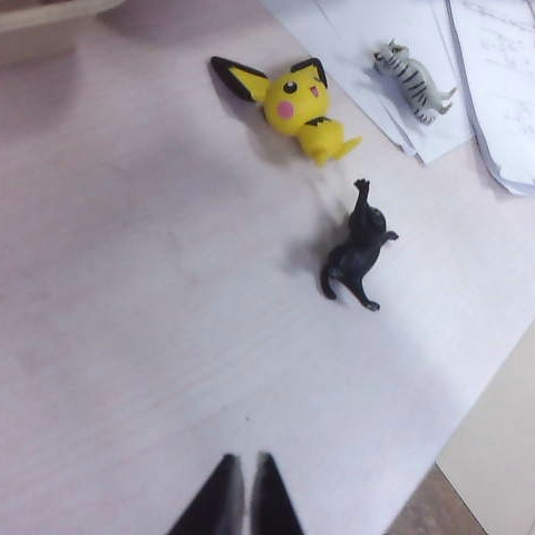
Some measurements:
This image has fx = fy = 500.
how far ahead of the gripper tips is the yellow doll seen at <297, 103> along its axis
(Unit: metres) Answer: 0.189 metres
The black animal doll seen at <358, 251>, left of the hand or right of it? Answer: right
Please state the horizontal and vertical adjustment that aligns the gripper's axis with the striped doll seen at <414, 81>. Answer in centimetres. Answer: right: 7.6 centimetres / up: 2.9 centimetres
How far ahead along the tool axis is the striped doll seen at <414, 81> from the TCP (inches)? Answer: 10.3 inches
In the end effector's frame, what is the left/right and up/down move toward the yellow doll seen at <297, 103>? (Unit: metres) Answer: right: 0.006 metres / up: 0.031 metres
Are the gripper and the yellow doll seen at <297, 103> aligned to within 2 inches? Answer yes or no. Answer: yes
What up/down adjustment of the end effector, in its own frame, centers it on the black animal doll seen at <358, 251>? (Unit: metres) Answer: down: 0.029 metres
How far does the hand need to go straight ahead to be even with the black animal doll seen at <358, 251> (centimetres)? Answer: 14.8 centimetres
